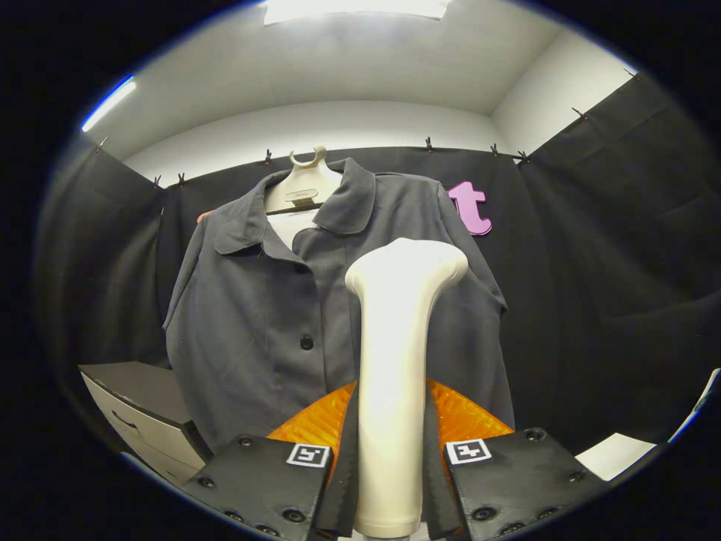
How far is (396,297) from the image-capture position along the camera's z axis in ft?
0.47

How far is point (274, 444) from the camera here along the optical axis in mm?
63

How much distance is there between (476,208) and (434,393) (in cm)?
104.7

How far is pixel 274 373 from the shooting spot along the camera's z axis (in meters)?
0.25

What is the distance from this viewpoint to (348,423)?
0.288 ft

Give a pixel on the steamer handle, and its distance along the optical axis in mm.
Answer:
(394, 360), 114 mm

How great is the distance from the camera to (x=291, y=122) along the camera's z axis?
1.79m

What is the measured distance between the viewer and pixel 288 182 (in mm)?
366

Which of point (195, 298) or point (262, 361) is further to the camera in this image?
point (195, 298)

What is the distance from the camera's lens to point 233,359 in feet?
0.85

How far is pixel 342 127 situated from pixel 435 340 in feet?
7.14

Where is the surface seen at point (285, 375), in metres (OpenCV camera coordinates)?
(-0.089, 0.135, 0.249)

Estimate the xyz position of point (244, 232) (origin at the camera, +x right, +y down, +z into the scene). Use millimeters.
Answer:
(-158, -59, 304)

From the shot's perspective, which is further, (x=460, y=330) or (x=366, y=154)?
(x=366, y=154)

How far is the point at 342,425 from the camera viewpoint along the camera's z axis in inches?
3.38

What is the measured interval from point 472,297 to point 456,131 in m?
2.40

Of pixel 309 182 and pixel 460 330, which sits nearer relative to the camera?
pixel 460 330

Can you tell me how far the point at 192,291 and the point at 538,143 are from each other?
2.38 m
